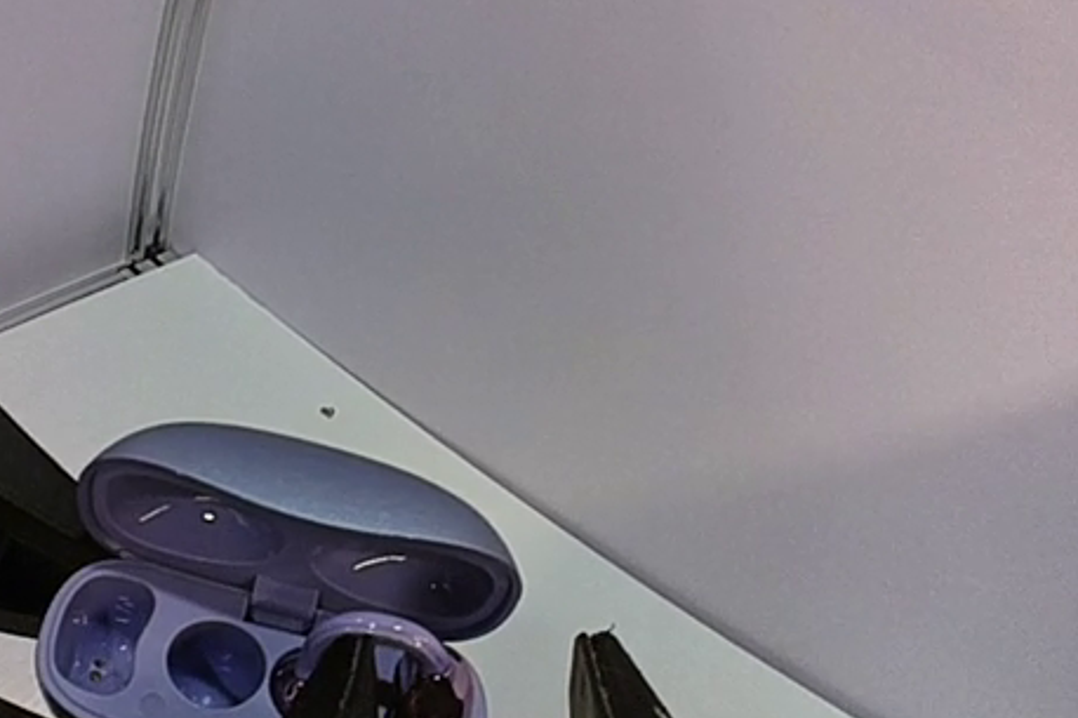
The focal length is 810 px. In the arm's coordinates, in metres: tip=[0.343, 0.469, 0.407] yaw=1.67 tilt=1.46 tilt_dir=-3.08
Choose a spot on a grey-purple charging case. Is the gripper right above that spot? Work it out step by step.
Grey-purple charging case: at (248, 535)
Where the gripper would land: (461, 685)
Gap right in the picture ≈ -0.031 m
Gap up in the picture ≈ 0.013 m
Picture right, in the arm's axes = (cos(yaw), sin(yaw)) = (cos(1.67), sin(1.67)) = (-0.099, 0.995)
Picture up, in the arm's axes = (-sin(yaw), cos(yaw)) = (-0.995, -0.099)
Move = gap right · picture right + gap up · picture up = -0.031 · (-0.099, 0.995) + 0.013 · (-0.995, -0.099) = (-0.010, -0.032) m
New position = tip + move = (0.343, 0.469) + (-0.010, -0.032) = (0.333, 0.437) m
Length of the move = √((-0.010)² + (-0.032)²) = 0.034 m
Lined up (within 0.02 m)? 0.034 ≥ 0.02, so no
